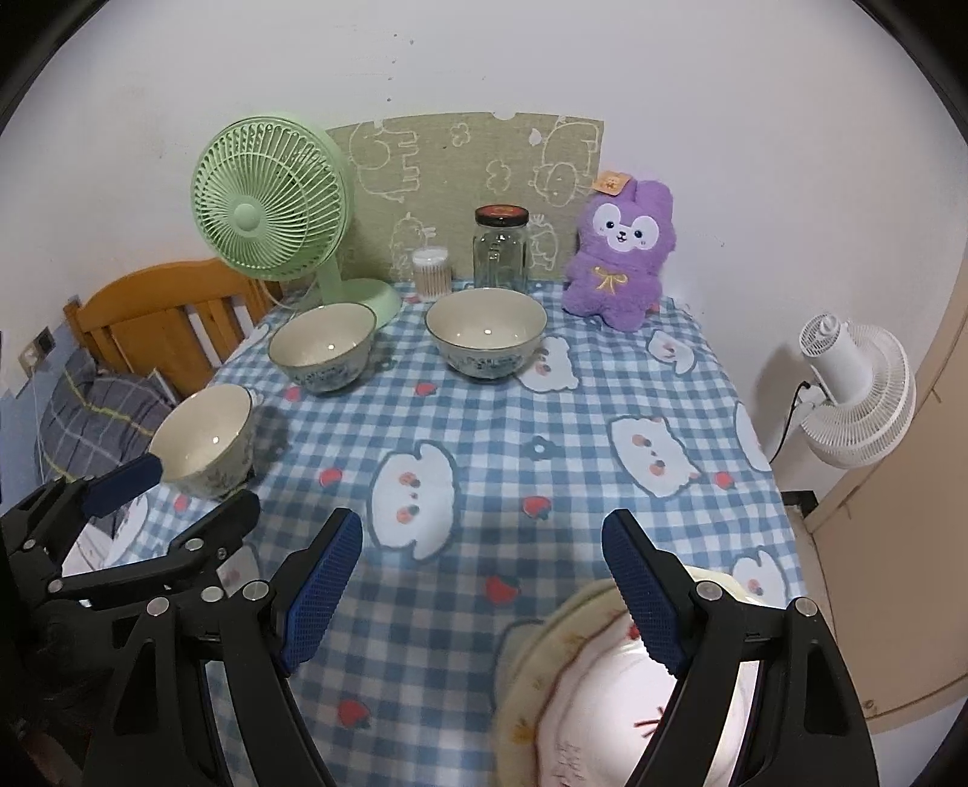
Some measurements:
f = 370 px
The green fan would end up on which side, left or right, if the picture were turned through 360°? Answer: left
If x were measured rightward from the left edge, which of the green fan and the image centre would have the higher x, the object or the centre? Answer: the centre
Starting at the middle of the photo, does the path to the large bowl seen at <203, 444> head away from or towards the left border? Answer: towards
